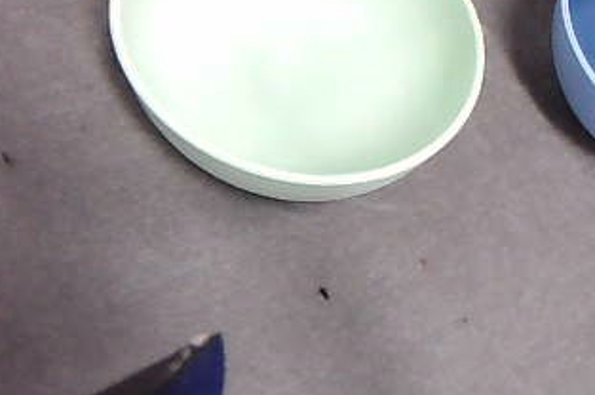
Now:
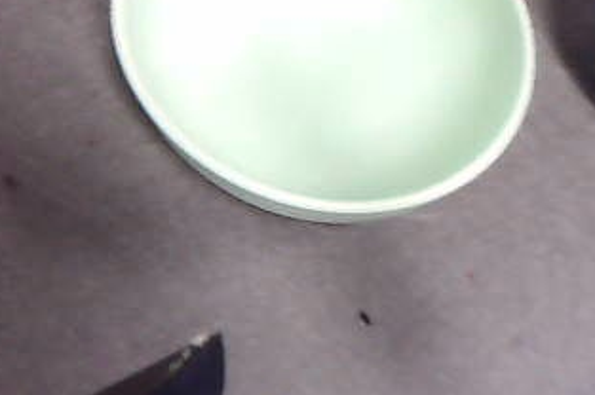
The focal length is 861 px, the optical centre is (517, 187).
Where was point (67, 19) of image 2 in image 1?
[69, 22]
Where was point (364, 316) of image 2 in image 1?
[323, 291]
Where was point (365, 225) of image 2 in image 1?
[328, 211]
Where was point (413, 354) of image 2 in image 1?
[366, 326]
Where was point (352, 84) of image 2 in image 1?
[322, 87]
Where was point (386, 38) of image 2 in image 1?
[355, 49]
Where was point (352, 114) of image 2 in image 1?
[321, 113]
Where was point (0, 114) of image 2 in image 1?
[4, 100]
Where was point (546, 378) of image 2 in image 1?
[488, 354]
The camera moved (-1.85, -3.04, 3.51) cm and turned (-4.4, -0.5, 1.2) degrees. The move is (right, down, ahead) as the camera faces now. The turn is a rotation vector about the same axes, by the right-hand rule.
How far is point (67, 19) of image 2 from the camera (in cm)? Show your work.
In image 1: (69, 22)
Lens distortion: small
With the camera's turn undone = (69, 22) rotated by (4.4, 0.5, -1.2) degrees = (67, -37)
Parallax in y = -37 - 19 = -56 px
Pixels from centre = -37 - 187 = -224 px
Depth = (focal length × move down - pixels from centre × move ahead) / parallax = (861 × (-3.04) - (-224) × 3.51) / (-56) = (-2617.44 - (-786.24)) / (-56) = -1831.2 / (-56) = 32.7 cm
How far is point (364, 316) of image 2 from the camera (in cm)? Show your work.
In image 1: (323, 291)
Lens distortion: small
With the camera's turn undone = (323, 291) rotated by (4.4, 0.5, -1.2) degrees = (334, 228)
Parallax in y = 228 - 316 = -88 px
Pixels from centre = 228 - 187 = 41 px
Depth = (focal length × move down - pixels from centre × move ahead) / parallax = (861 × (-3.04) - 41 × 3.51) / (-88) = (-2617.44 - 143.91) / (-88) = -2761.35 / (-88) = 31.4 cm
